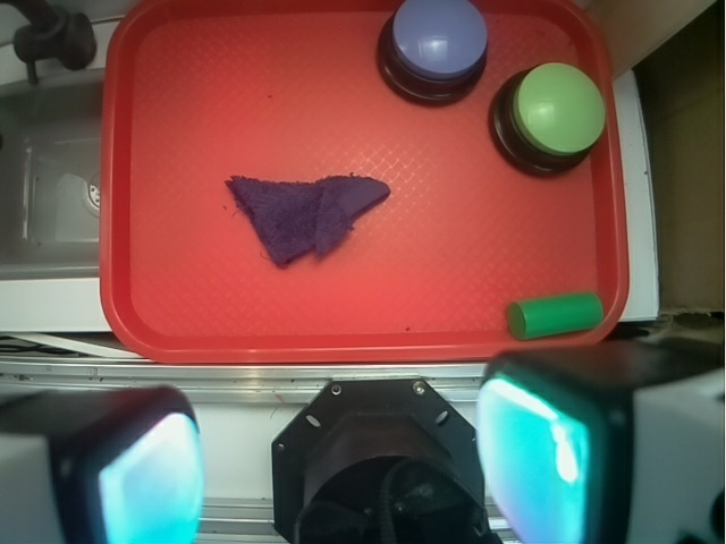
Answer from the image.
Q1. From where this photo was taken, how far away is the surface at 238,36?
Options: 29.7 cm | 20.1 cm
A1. 29.7 cm

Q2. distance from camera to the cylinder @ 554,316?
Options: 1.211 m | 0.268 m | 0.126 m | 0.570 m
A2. 0.268 m

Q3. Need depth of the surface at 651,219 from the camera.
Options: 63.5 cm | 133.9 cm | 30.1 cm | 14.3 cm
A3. 30.1 cm

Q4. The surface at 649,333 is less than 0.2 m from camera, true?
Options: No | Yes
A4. No

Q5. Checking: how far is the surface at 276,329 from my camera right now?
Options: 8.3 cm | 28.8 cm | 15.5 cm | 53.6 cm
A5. 28.8 cm

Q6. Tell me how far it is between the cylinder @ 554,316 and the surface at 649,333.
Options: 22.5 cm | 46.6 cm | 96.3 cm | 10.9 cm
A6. 10.9 cm

